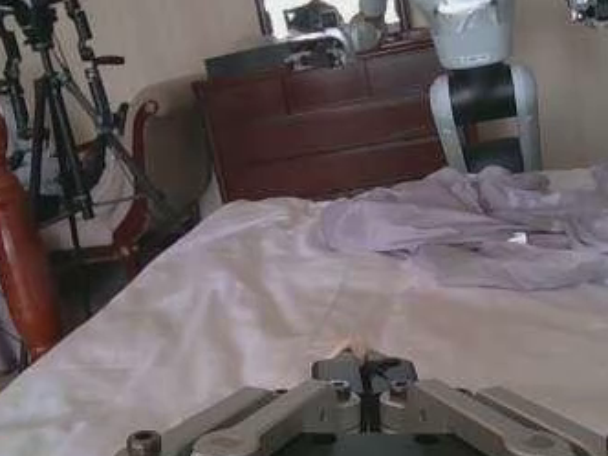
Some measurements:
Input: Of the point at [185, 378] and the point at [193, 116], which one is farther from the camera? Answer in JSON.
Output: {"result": "point at [193, 116]"}
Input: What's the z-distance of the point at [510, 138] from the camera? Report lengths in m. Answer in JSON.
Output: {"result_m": 2.11}
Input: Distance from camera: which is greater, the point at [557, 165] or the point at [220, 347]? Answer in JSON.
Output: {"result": "point at [557, 165]"}
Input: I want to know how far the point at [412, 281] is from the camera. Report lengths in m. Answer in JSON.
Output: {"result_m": 1.02}
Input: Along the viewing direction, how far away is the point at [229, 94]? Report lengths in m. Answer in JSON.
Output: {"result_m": 3.10}
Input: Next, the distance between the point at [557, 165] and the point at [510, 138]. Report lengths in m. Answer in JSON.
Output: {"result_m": 1.37}
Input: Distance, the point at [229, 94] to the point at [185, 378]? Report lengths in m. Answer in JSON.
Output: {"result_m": 2.38}
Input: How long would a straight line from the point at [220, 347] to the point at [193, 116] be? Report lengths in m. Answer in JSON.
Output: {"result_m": 2.41}
